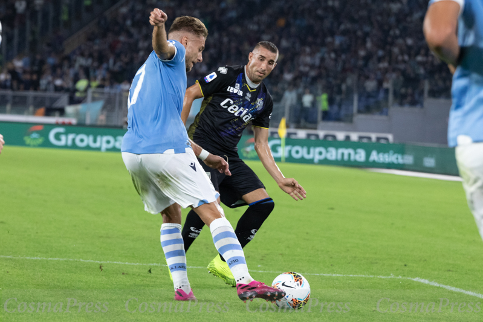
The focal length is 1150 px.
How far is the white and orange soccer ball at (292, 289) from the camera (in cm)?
888.3
